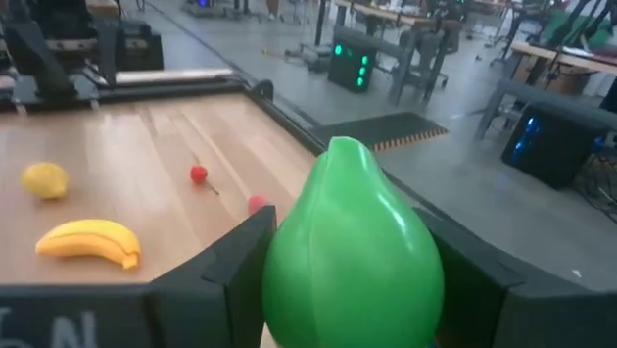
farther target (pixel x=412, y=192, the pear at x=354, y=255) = pixel x=412, y=192
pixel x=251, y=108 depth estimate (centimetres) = 71.4
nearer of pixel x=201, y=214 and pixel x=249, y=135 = pixel x=201, y=214
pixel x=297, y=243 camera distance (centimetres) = 7.7
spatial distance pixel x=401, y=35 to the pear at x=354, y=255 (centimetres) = 371.8
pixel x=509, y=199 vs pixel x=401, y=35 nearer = pixel x=509, y=199
